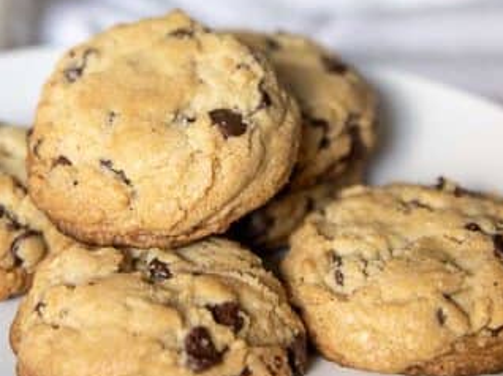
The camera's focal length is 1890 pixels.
What distance separates the cookie with chocolate chip at (155, 332) from the chocolate chip at (201, 349)? Give it in centimeters. Number only.
1.3
Guess how far the spot at (446, 210) is from the lens. Give it in centimeters. Number only.
52.9
what depth is the chocolate chip at (201, 349) at
Give it in centimeters. Number only.
47.2
Work out how far the cookie with chocolate chip at (155, 332) is from the camera's viewpoint. Give it in centimeters. Number only.
47.5
What's the camera depth reading for the spot at (269, 98)? Give it in centimeters. Number only.
52.2
Please tell me the depth of the spot at (208, 76) as seen from the camera. Give it in centimeters. Number only.
52.7
What's the depth of the spot at (135, 155) in this frame? Give it in centimeters. Number only.
50.2
